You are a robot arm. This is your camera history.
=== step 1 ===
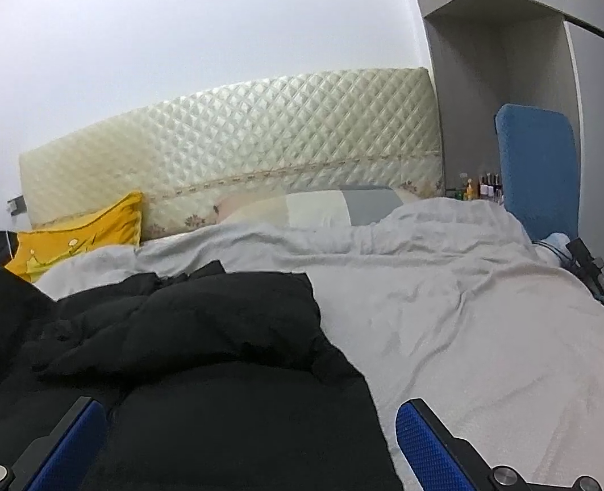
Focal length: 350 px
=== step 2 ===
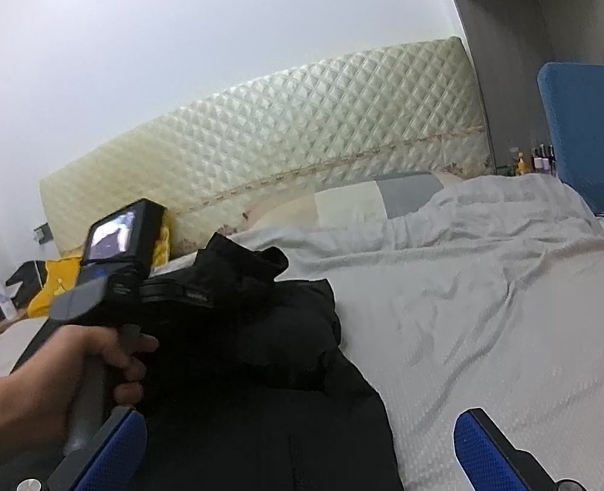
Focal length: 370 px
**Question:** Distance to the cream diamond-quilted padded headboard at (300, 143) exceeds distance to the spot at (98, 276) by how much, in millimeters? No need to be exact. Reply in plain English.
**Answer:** Depth difference is 948 millimeters.

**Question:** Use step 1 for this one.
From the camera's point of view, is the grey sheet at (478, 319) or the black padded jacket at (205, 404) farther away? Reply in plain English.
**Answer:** the grey sheet

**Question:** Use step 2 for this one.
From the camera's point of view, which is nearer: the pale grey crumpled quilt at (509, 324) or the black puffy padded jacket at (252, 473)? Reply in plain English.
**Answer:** That would be the black puffy padded jacket.

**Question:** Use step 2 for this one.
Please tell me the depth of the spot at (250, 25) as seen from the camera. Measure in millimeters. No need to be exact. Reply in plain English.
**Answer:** Looks like 1194 millimeters.

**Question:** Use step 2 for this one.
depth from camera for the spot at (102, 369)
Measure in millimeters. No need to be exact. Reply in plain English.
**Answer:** The camera is 222 millimeters from the spot at (102, 369).

